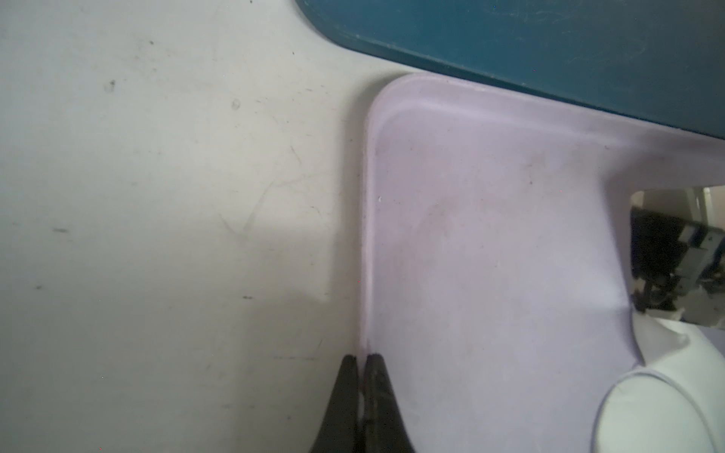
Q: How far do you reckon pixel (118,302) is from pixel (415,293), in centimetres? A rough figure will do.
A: around 11 cm
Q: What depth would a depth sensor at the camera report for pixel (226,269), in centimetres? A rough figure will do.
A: around 9 cm
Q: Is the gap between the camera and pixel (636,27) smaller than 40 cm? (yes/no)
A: yes
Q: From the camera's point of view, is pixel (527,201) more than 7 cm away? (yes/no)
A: yes
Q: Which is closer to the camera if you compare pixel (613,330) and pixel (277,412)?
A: pixel (277,412)
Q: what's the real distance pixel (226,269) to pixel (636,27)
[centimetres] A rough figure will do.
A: around 28 cm
